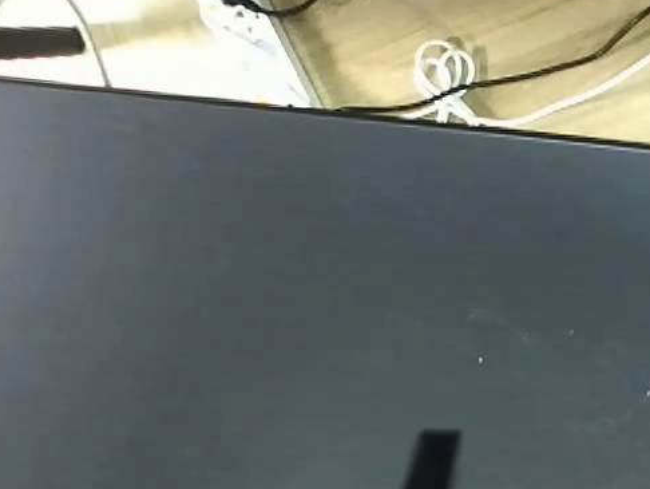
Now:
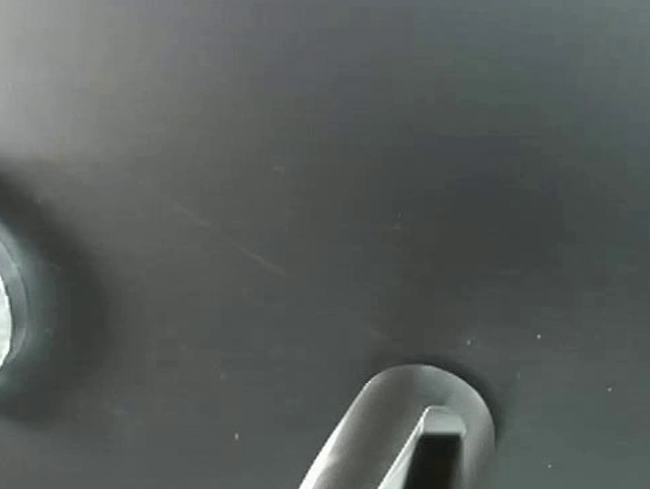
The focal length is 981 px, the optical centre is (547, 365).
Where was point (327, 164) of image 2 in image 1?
out of view
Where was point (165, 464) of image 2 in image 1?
out of view
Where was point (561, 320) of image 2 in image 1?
out of view
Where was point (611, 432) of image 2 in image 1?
out of view
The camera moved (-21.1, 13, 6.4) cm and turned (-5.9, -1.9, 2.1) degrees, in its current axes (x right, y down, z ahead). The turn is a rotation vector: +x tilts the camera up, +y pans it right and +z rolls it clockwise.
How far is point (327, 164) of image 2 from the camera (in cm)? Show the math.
Same point in image 1: out of view, so can't triangulate
Depth ~ 59.7 cm
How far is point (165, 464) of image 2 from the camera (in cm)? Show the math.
Same point in image 1: out of view, so can't triangulate
Depth ~ 71.4 cm
